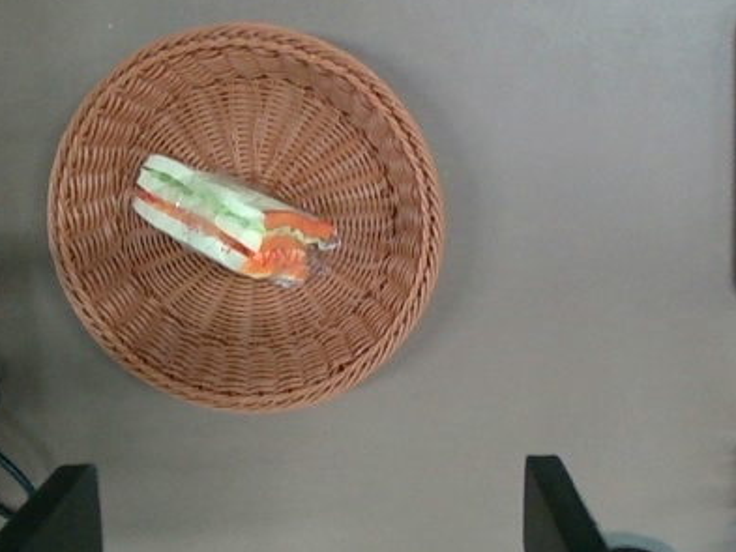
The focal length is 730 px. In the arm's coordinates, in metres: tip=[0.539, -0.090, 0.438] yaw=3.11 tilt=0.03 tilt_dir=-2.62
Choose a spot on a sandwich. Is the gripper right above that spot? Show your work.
Sandwich: pixel (235, 219)
Going straight down, the gripper lands at: (382, 209)
Gap right in the image ~ -0.095 m
Gap up in the image ~ 0.007 m
Image right, in the arm's axes = (cos(yaw), sin(yaw)) = (cos(3.11), sin(3.11)) = (-1.000, 0.032)
Image up, in the arm's axes = (-sin(yaw), cos(yaw)) = (-0.032, -1.000)
Move = gap right * image right + gap up * image up = -0.095 * (-1.000, 0.032) + 0.007 * (-0.032, -1.000) = (0.095, -0.010) m
New position = tip + move = (0.539, -0.090) + (0.095, -0.010) = (0.634, -0.100) m
Distance to move = sqrt(0.095**2 + (-0.010)**2) = 0.096 m
Lined up (within 0.02 m)? 0.096 >= 0.02, so no
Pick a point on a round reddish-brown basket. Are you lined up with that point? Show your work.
Round reddish-brown basket: pixel (354, 122)
Going straight down, the gripper lands at: (382, 209)
Gap right in the image ~ -0.020 m
Gap up in the image ~ 0.068 m
Image right, in the arm's axes = (cos(yaw), sin(yaw)) = (cos(3.11), sin(3.11)) = (-1.000, 0.032)
Image up, in the arm's axes = (-sin(yaw), cos(yaw)) = (-0.032, -1.000)
Move = gap right * image right + gap up * image up = -0.020 * (-1.000, 0.032) + 0.068 * (-0.032, -1.000) = (0.018, -0.069) m
New position = tip + move = (0.539, -0.090) + (0.018, -0.069) = (0.557, -0.159) m
Distance to move = sqrt(0.018**2 + (-0.069)**2) = 0.071 m
Lined up (within 0.02 m)? 0.071 >= 0.02, so no
